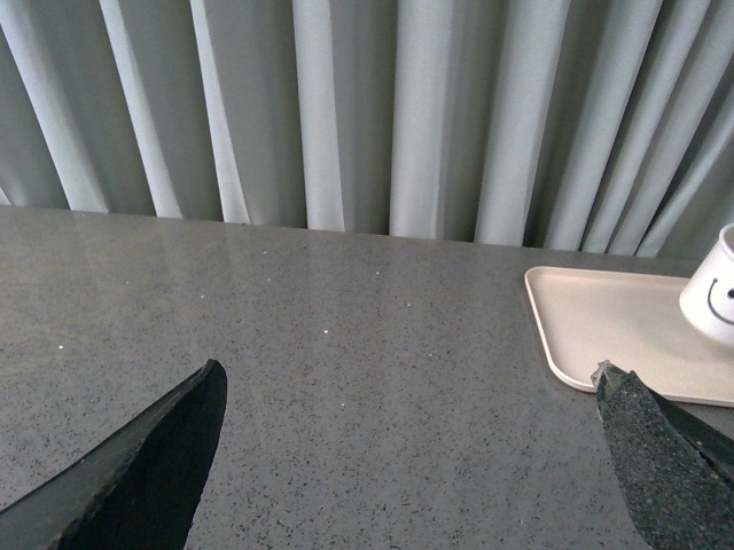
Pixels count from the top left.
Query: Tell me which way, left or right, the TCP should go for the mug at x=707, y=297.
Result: right
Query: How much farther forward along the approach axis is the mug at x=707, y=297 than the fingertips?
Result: around 26.1 cm
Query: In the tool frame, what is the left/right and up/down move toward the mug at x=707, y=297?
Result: right: 29.3 cm, down: 14.3 cm
